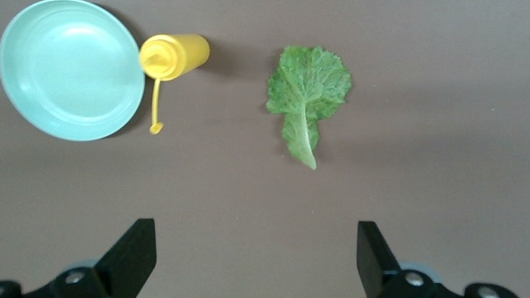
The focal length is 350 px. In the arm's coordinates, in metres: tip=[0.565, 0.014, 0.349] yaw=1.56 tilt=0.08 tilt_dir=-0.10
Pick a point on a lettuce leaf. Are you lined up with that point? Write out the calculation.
Lettuce leaf: pixel (310, 84)
Spot straight below the gripper: (274, 99)
Gap right in the picture: about 0.052 m
Gap up in the picture: about 0.023 m
Picture right, in the arm's axes = (cos(yaw), sin(yaw)) = (cos(1.56), sin(1.56)) = (0.011, 1.000)
Picture up, in the arm's axes = (-sin(yaw), cos(yaw)) = (-1.000, 0.011)
Move = gap right * picture right + gap up * picture up = 0.052 * (0.011, 1.000) + 0.023 * (-1.000, 0.011) = (-0.022, 0.052) m
Target = tip + move = (0.565, 0.014) + (-0.022, 0.052) = (0.543, 0.066) m
Length of the move = sqrt((-0.022)^2 + 0.052^2) = 0.056 m
Lined up (within 0.02 m)? 0.056 >= 0.02, so no
